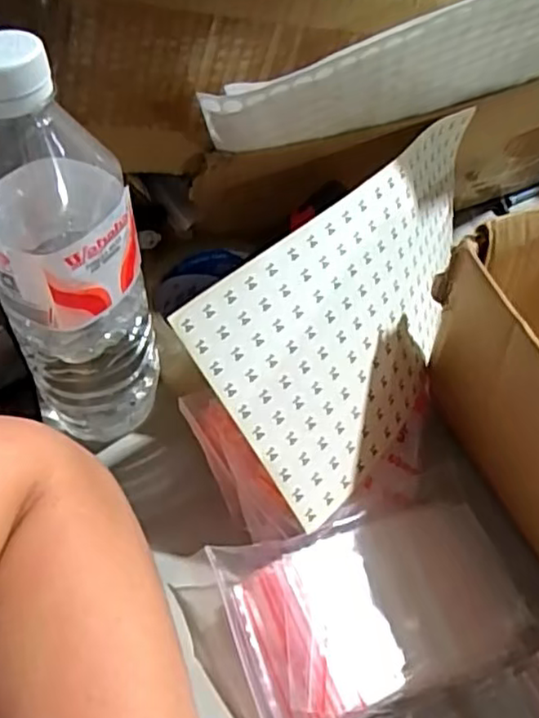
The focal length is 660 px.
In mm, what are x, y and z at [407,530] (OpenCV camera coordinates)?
(67, 82, 338)

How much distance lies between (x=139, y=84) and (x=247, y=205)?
0.340 ft

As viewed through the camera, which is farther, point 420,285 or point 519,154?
point 519,154

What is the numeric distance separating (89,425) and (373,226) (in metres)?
0.189

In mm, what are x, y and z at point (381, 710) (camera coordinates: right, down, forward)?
(46, 145, 298)

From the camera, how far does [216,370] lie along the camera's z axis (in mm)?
305

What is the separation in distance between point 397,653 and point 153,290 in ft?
0.722

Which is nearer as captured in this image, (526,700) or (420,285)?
(526,700)

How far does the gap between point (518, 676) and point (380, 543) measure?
7.7cm

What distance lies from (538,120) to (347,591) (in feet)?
1.095

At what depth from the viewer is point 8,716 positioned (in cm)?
24.7

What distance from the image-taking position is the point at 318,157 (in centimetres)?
36.2

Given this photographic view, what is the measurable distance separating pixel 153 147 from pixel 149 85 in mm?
41

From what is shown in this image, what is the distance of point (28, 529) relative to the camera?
0.263 meters

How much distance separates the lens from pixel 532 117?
1.430ft

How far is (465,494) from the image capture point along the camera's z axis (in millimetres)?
362

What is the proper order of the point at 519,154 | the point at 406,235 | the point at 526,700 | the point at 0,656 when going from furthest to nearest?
the point at 519,154 → the point at 406,235 → the point at 526,700 → the point at 0,656

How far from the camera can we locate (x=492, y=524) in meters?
0.355

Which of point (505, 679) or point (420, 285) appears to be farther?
point (420, 285)

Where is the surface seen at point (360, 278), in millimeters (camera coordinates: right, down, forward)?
(45, -42, 329)

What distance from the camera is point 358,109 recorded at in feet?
1.132

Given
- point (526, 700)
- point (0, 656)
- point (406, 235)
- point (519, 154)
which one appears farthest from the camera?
point (519, 154)

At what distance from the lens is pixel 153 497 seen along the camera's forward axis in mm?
366
